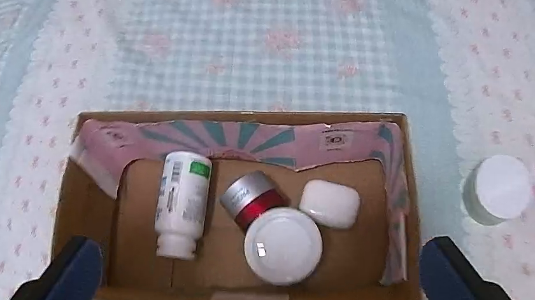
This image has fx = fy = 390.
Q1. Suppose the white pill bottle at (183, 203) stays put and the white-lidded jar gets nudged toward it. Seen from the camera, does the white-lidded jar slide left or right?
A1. left

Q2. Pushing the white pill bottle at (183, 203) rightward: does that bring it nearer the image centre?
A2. yes

